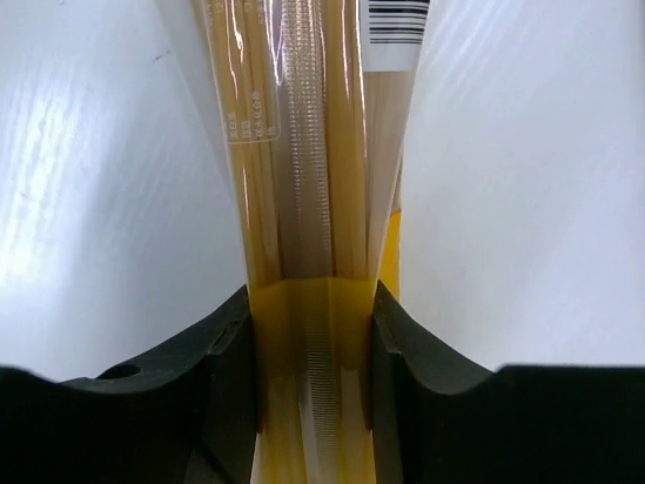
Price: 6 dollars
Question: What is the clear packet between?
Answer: The clear packet is between the two black gripper fingers.

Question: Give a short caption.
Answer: Gripper holding a long clear packet

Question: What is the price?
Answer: 6 dollars

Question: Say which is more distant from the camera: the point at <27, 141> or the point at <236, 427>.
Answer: point at <27, 141>

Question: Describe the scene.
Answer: A black two-fingered gripper holds a long, clear plastic packet with a yellow lower section and tan strands or sticks inside. Part of a barcode shows near the top. Behind it is a plain, pale, slightly shiny surface.

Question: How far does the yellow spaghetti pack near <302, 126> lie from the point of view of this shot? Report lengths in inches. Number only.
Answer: 4.0

